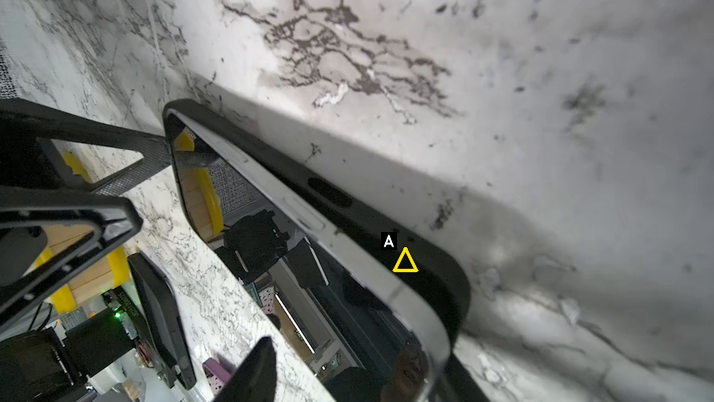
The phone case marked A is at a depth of 0.086 m.
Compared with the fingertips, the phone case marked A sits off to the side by 0.016 m to the right.
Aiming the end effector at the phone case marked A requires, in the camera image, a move up.
